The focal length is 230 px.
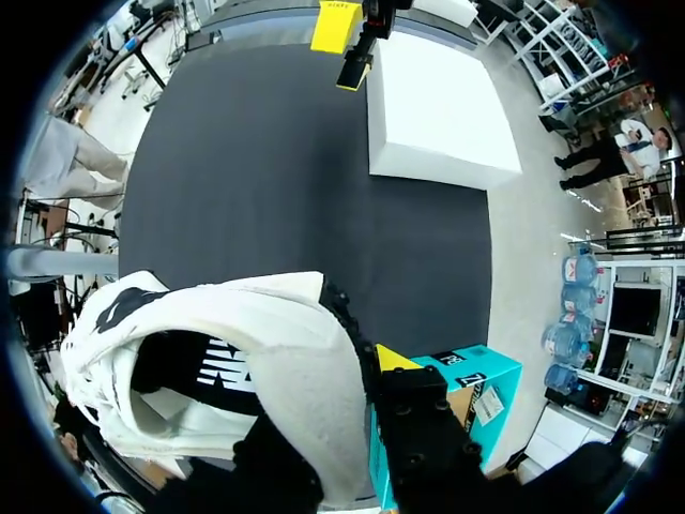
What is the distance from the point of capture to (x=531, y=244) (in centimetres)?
147.2

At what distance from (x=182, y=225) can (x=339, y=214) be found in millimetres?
354

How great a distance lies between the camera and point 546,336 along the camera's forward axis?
1456 millimetres

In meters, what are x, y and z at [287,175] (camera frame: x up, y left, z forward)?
(0.180, 0.145, 0.418)

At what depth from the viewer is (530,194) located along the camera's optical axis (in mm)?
1490

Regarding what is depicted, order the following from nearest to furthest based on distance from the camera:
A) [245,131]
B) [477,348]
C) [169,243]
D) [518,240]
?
[169,243], [245,131], [477,348], [518,240]

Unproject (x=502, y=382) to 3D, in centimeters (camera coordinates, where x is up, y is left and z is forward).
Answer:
(-26.9, -32.4, 37.9)

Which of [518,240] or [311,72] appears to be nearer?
[311,72]

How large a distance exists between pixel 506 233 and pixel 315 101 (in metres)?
1.578

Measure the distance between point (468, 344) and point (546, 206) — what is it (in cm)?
198.7

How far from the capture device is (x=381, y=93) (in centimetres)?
31.7

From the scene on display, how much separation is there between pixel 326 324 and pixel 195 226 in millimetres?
462

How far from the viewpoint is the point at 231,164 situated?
397mm

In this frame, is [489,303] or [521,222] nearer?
[489,303]

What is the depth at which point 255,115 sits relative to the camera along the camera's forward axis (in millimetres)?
404

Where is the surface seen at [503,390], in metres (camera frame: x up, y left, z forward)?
(-0.285, -0.326, 0.370)

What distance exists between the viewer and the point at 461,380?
0.326 meters

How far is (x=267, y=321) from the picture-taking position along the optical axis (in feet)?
0.230

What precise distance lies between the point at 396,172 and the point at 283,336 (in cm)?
42.6

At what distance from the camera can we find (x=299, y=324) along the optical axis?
0.075 metres

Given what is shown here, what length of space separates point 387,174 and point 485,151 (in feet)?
0.673

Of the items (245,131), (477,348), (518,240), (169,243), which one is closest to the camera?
(169,243)
